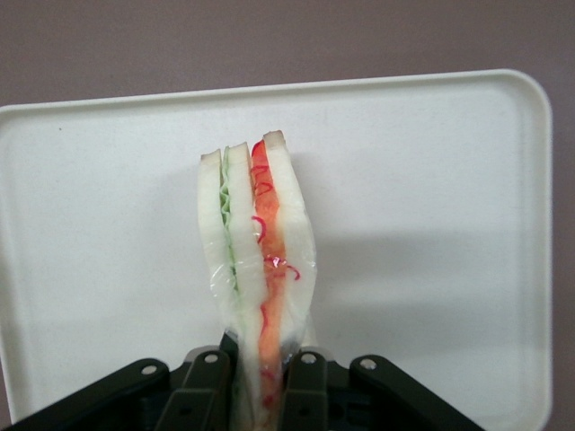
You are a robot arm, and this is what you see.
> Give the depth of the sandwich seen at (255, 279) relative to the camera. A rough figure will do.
I'd estimate 5 in.
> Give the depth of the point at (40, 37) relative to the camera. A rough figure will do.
I'd estimate 9 in.
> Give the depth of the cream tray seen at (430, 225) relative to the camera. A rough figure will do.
I'd estimate 10 in.
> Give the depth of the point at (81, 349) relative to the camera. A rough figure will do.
I'd estimate 10 in.
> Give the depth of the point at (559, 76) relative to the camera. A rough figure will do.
I'd estimate 9 in.
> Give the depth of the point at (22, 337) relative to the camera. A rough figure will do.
I'd estimate 10 in.
